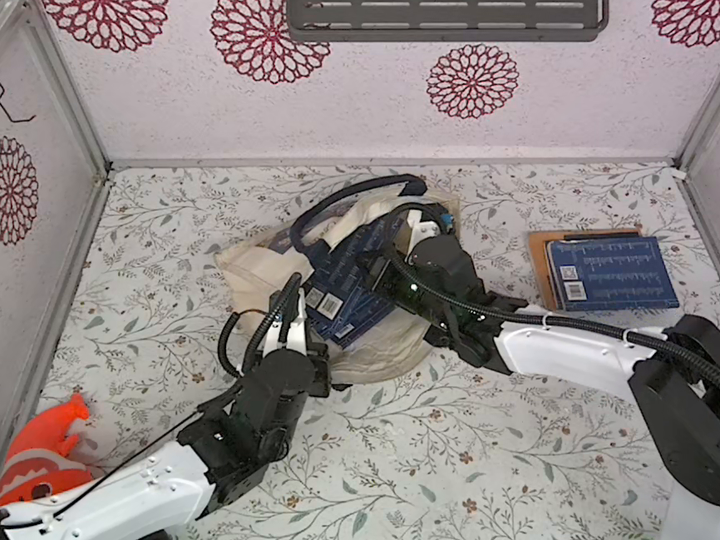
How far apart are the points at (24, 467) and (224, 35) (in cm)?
71.5
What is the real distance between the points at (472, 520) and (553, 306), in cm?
36.1
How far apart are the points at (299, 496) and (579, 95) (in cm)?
85.3
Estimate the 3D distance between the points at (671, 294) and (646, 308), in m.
0.044
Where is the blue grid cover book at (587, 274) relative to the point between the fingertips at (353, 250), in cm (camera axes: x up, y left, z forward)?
-4.7, -38.5, 14.4
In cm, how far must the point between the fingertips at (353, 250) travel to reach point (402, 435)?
27.4
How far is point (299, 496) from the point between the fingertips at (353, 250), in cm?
34.1
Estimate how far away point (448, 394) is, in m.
0.934
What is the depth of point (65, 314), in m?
1.036
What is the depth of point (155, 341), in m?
0.985
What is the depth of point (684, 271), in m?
1.077
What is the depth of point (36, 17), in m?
0.995
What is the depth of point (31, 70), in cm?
104.5
